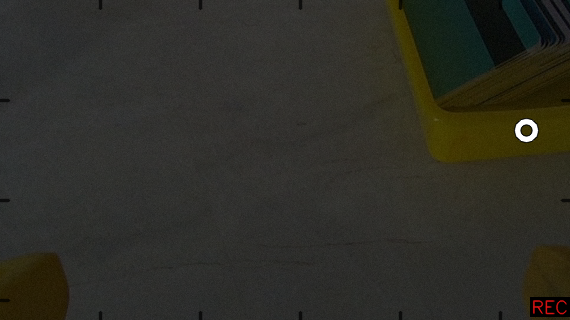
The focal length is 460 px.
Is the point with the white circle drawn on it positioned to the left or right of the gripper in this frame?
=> right
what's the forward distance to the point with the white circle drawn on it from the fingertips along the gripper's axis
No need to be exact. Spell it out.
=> three inches
